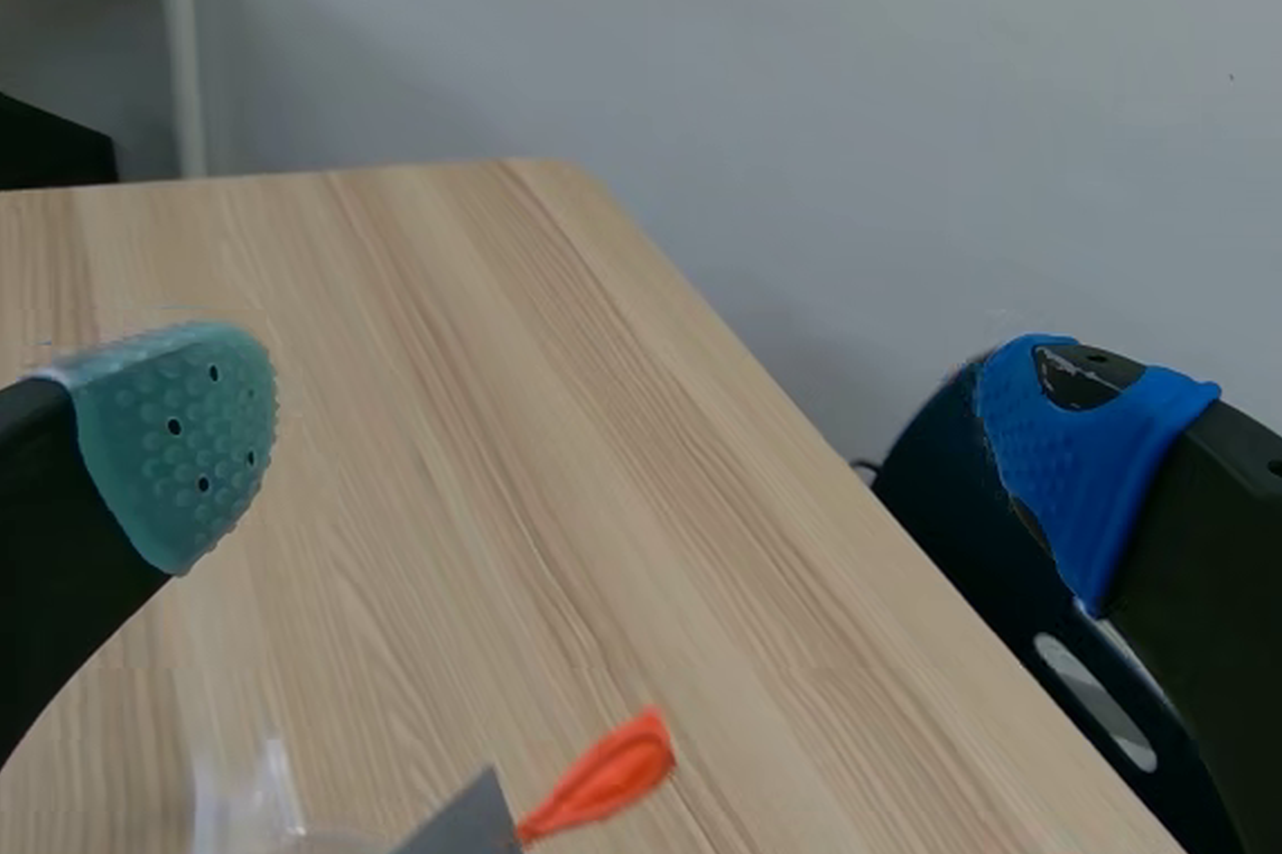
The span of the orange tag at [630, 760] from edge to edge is 1.7 cm.
